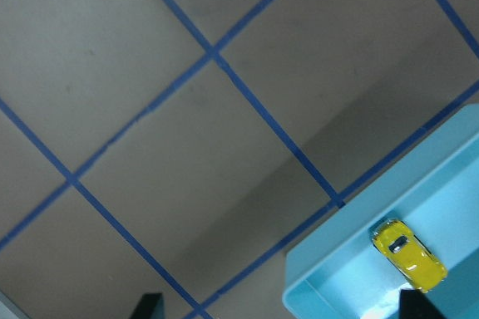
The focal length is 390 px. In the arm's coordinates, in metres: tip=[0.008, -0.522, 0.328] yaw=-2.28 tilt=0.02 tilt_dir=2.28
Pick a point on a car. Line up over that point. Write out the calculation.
Car: at (393, 238)
Going straight down, the gripper lands at: (261, 170)
Gap right in the picture ~ 0.159 m
Gap up in the picture ~ -0.085 m
Picture right, in the arm's axes = (cos(yaw), sin(yaw)) = (cos(-2.28), sin(-2.28)) = (-0.651, -0.759)
Picture up, in the arm's axes = (-sin(yaw), cos(yaw)) = (0.759, -0.651)
Move = gap right * picture right + gap up * picture up = 0.159 * (-0.651, -0.759) + (-0.085) * (0.759, -0.651) = (-0.168, -0.065) m
Target = tip + move = (0.008, -0.522) + (-0.168, -0.065) = (-0.160, -0.587) m
Length of the move = sqrt((-0.168)**2 + (-0.065)**2) = 0.180 m
Lined up before the move (within 0.02 m)? 0.180 >= 0.02, so no
